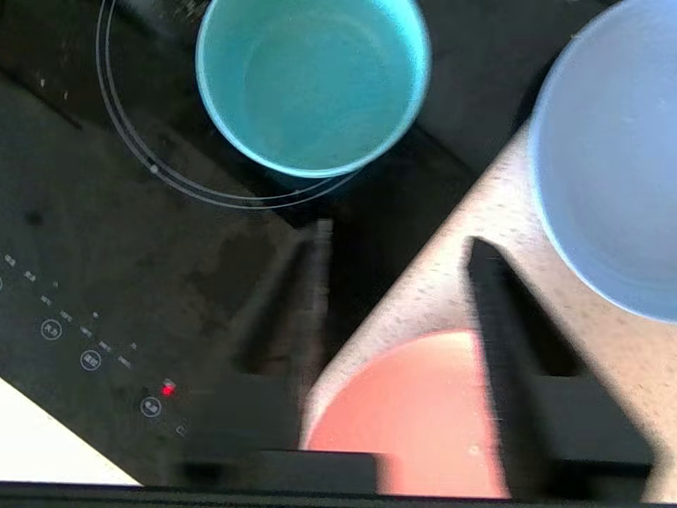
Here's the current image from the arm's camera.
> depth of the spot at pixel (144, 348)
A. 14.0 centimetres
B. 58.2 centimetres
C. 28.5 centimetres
C.
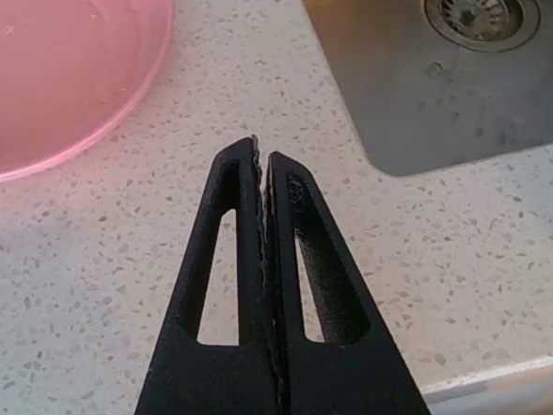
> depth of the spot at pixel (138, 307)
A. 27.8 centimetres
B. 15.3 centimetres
A.
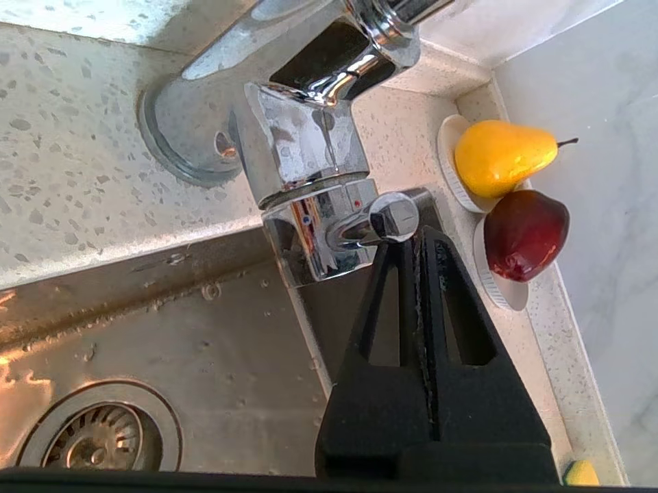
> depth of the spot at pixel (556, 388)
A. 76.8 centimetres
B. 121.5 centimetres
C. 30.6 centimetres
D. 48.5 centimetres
D.
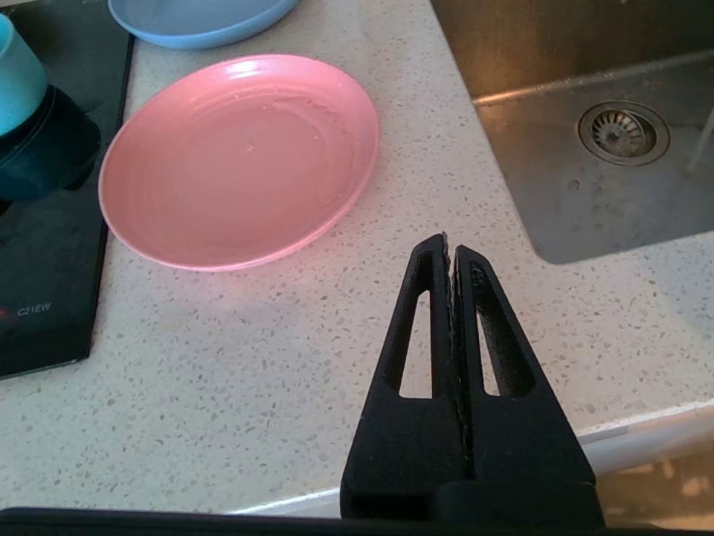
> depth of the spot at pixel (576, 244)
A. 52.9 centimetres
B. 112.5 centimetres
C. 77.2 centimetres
A.
